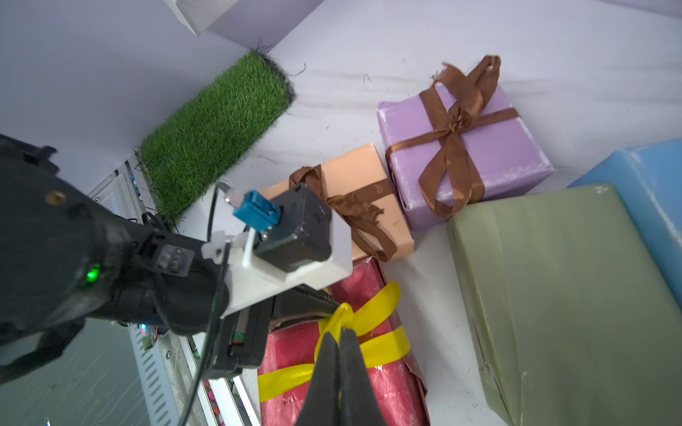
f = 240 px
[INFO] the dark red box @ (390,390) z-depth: 7.4 inches.
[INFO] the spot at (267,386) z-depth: 8.4 inches.
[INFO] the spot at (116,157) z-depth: 21.0 inches.
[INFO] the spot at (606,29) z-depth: 13.1 inches.
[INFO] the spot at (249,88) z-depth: 18.9 inches.
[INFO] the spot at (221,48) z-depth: 20.6 inches.
